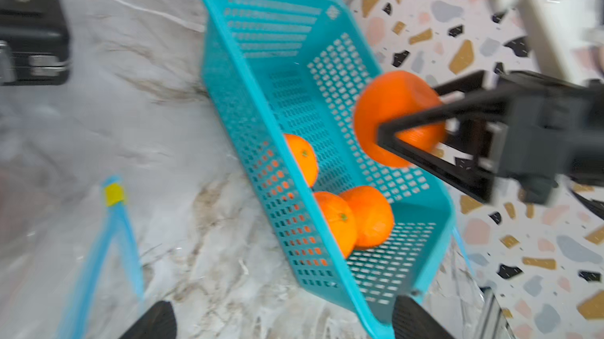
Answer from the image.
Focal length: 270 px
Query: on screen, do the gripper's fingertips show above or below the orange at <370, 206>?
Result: below
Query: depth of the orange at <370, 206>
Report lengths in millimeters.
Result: approximately 315 millimeters
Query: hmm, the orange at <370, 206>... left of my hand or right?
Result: right
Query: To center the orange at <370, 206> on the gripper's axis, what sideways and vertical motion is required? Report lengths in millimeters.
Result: right by 100 millimeters, then down by 99 millimeters
